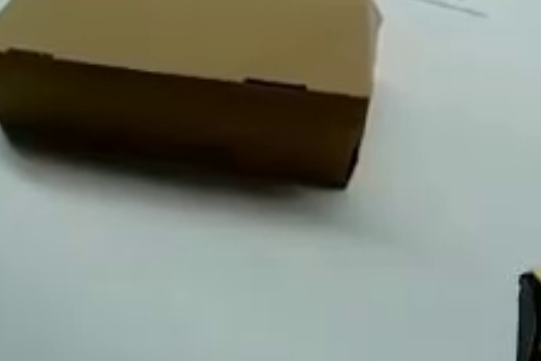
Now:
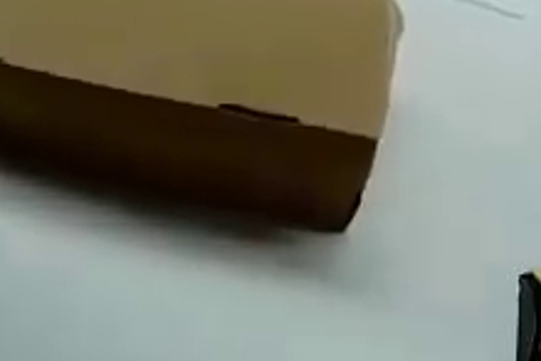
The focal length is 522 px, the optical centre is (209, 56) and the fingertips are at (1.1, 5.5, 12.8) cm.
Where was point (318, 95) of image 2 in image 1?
[319, 71]
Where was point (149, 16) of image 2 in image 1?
[172, 18]
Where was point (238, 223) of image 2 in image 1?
[253, 185]
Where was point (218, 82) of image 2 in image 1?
[234, 64]
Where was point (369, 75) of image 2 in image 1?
[357, 55]
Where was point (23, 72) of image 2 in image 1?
[70, 65]
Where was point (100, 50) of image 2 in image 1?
[132, 45]
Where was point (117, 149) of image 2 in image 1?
[148, 127]
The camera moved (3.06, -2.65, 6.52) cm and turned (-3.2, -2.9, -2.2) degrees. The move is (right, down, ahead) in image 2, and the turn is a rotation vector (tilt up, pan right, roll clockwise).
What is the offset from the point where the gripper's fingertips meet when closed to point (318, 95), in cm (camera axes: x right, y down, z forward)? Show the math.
In image 1: (319, 71)
Lens distortion: small
Corrected for the turn = (319, 71) rotated by (3.2, 2.9, 2.2) degrees = (347, 47)
Shift in y = 47 - 95 = -48 px
Pixels from centre = 47 - 56 = -9 px
Depth = (focal length · move down - pixels from centre · move ahead) / shift = (522 · (-2.65) - (-9) · 6.52) / (-48) = (-1383.3 - (-58.68)) / (-48) = -1324.62 / (-48) = 27.6 cm
Right of the camera = (x - centre x) · depth / focal length = (318 - 209) · 27.6 / 522 = 5.8 cm
Down from the camera = (y - centre y) · depth / focal length = (95 - 56) · 27.6 / 522 = 2.1 cm
From the fingertips = (right, down, depth) - fingertips = (5.8, 2.1, 27.6) - (1.1, 5.5, 12.8) = (4.7, -3.4, 14.8) cm
Between the fingers? no
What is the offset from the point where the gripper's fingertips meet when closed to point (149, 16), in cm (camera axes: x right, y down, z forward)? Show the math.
In image 1: (172, 18)
Lens distortion: small
Corrected for the turn = (172, 18) rotated by (3.2, 2.9, 2.2) degrees = (200, -12)
Shift in x = 200 - 149 = 51 px
Pixels from centre = 200 - 209 = -9 px
Depth = (focal length · move right - pixels from centre · move ahead) / shift = (522 · 3.06 - (-9) · 6.52) / 51 = (1597.32 - (-58.68)) / 51 = 1656 / 51 = 32.5 cm
Right of the camera = (x - centre x) · depth / focal length = (149 - 209) · 32.5 / 522 = -3.7 cm
Down from the camera = (y - centre y) · depth / focal length = (16 - 56) · 32.5 / 522 = -2.5 cm
From the fingertips = (right, down, depth) - fingertips = (-3.7, -2.5, 32.5) - (1.1, 5.5, 12.8) = (-4.8, -8.0, 19.7) cm
Between the fingers? no
